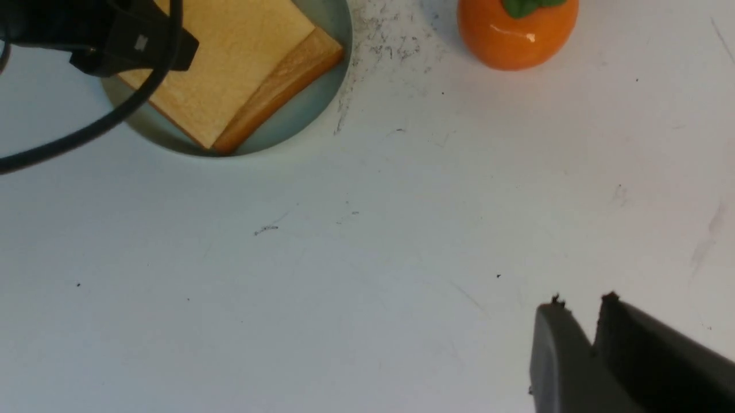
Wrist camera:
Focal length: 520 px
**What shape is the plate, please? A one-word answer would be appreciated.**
Round

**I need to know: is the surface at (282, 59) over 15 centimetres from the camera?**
Yes.

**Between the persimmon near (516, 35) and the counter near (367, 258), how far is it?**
The persimmon near (516, 35) lies at a distance from the counter near (367, 258) of about 18.1 centimetres.

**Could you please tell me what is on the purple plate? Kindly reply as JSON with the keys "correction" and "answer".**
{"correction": "The plate is not purple; it is a pale grey-green.", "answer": "Something that looks like slices of bread is on it."}

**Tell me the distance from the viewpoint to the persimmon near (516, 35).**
As far as I can tell, the persimmon near (516, 35) is 34.8 centimetres from the camera.

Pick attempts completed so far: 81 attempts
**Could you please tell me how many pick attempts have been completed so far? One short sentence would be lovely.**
So far, 81 pick attempts have been completed.

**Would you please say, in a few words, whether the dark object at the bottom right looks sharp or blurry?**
Blurry and out of focus.

